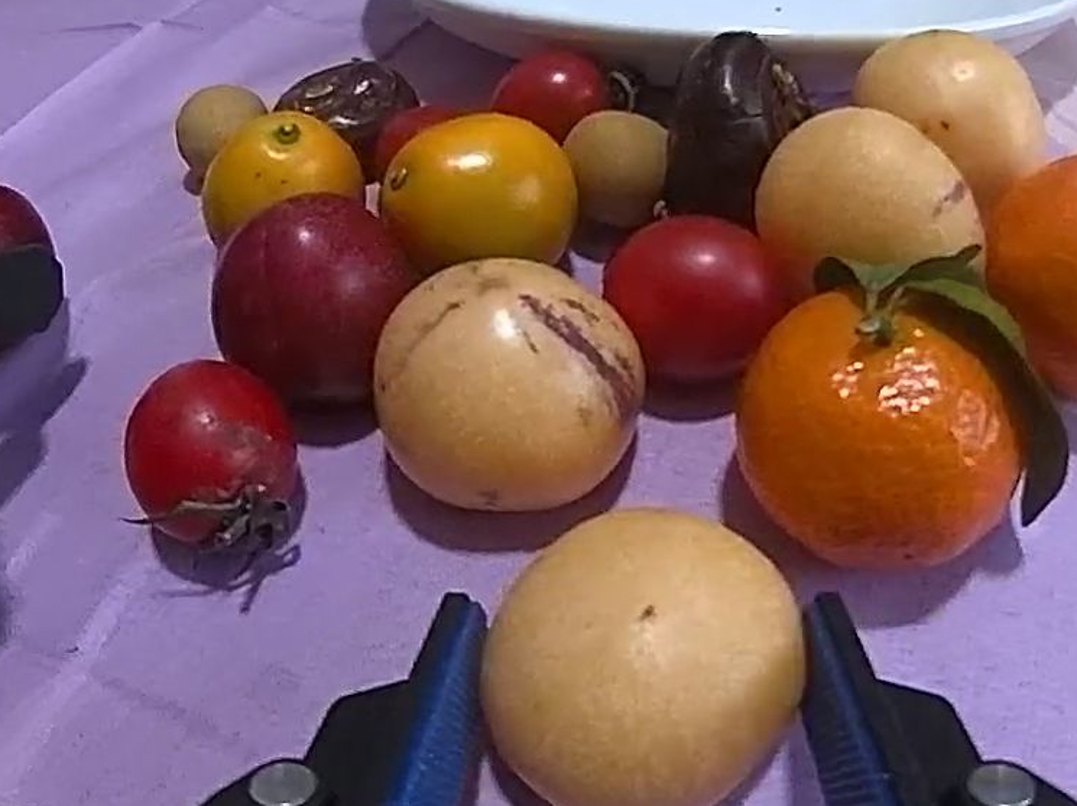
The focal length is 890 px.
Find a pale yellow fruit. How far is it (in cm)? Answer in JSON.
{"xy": [648, 644], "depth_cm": 10.3}
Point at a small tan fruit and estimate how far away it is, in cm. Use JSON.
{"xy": [856, 181], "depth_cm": 14.5}
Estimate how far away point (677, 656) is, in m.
0.102
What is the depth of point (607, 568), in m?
0.110
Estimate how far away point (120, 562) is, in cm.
14.5
